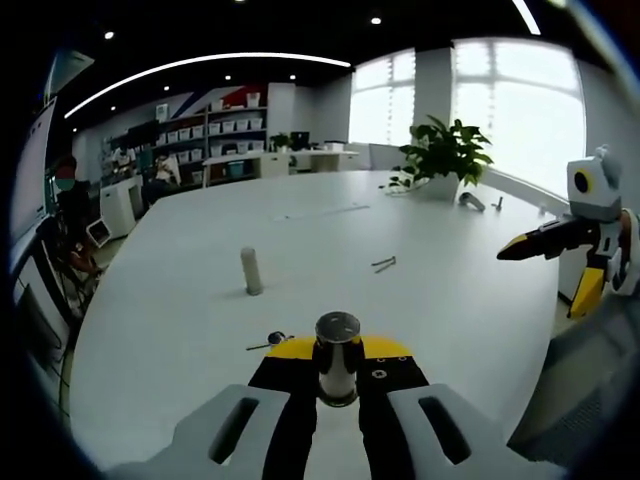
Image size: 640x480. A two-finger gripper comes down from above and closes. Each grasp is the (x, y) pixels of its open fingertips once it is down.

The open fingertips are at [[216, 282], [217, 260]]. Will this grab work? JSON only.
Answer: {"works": false, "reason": "misses"}

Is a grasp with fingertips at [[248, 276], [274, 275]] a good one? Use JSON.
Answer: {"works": false, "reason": "finger_hits_object"}

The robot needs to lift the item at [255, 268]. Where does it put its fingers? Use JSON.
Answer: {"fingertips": [[234, 275], [267, 267]]}

